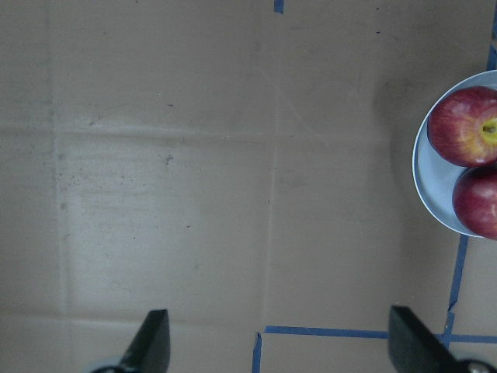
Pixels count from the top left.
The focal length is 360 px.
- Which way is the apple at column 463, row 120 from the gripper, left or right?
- Looks like right.
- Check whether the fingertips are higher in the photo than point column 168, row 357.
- Yes.
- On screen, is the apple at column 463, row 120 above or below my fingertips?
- In the image, the apple at column 463, row 120 is above the fingertips.
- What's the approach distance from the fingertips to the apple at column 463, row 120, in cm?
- 18.5 centimetres or so.
